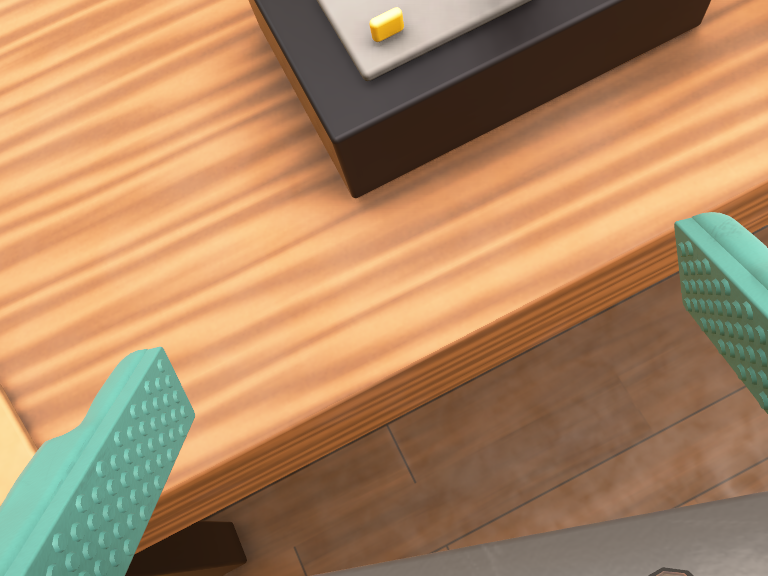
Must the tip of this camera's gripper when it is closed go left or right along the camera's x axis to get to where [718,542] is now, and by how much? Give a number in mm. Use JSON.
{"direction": "right", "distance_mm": 20}

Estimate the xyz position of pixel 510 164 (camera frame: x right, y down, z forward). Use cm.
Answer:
(5.0, -4.9, 28.0)

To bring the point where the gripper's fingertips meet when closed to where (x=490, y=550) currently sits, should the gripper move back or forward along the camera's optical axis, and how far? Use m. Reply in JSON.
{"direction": "back", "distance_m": 0.089}

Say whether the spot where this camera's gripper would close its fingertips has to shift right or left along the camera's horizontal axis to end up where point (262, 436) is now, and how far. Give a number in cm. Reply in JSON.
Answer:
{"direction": "left", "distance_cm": 5.1}

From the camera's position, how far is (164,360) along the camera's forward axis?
6.11 inches

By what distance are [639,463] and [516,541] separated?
37.53 inches

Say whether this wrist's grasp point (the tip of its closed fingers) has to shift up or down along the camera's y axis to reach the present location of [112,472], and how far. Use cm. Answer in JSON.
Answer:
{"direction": "down", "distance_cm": 2.5}

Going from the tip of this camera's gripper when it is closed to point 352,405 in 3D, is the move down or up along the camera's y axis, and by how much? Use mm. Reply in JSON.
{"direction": "down", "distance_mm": 37}

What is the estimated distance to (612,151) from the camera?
0.905 feet

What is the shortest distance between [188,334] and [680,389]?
33.28 inches

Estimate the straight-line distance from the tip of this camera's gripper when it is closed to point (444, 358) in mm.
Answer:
121

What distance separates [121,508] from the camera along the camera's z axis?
0.12 m

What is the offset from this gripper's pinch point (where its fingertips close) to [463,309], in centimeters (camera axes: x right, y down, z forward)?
(2.3, 0.0, 11.0)

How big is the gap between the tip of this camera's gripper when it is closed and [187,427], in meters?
0.06

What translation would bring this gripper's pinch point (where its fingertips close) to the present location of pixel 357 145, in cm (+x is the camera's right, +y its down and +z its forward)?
(-1.6, -5.8, 9.4)

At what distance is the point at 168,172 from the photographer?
0.30 m

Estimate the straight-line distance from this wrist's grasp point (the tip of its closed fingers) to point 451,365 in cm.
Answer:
13.9

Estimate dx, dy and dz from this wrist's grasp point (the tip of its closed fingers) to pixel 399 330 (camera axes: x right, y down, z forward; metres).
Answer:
(-0.001, 0.008, 0.110)

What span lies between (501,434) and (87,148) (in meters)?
0.77

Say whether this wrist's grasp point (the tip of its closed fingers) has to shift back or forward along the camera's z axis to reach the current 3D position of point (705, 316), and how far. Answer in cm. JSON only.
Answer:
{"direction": "back", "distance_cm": 1.8}
